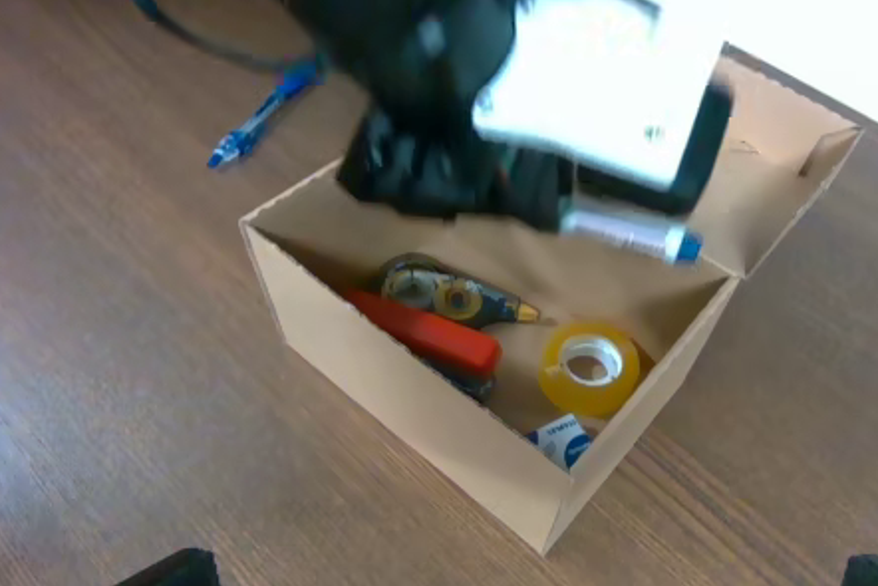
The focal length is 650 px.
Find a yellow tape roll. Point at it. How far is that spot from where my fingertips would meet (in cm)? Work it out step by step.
Where the fingertips would meet: pixel (531, 582), depth ≈ 9.5 cm
Yellow tape roll: pixel (585, 390), depth ≈ 35.8 cm
Forward = object depth − fingertip depth = 35.8 − 9.5 = 26.3 cm
Right of the fingertips ≈ 2.9 cm
Down from the fingertips ≈ -1.0 cm
Total distance = √(forward² + right² + down²) = √(26.3² + 2.9² + (-1.0)²) = 26.5 cm
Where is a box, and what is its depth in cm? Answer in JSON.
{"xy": [324, 239], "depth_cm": 34.2}
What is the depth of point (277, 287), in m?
0.315
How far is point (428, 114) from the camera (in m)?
0.211
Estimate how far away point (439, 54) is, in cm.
19.2
